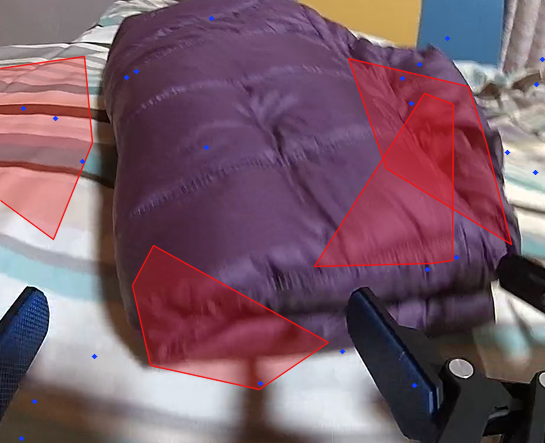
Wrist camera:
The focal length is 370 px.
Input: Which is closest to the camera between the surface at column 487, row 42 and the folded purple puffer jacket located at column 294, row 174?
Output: folded purple puffer jacket located at column 294, row 174
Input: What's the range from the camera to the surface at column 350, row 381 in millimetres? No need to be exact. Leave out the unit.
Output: 164
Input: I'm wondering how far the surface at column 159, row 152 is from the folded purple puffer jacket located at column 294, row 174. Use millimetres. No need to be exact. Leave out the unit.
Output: 57
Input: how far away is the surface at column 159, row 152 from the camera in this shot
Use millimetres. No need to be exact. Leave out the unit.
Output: 145
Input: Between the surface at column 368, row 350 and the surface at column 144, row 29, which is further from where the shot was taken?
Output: surface at column 144, row 29
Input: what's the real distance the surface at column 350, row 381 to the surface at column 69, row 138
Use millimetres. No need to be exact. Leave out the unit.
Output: 266
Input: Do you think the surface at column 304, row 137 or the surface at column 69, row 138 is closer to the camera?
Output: surface at column 304, row 137
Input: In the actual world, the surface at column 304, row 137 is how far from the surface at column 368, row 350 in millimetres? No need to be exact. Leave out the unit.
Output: 89
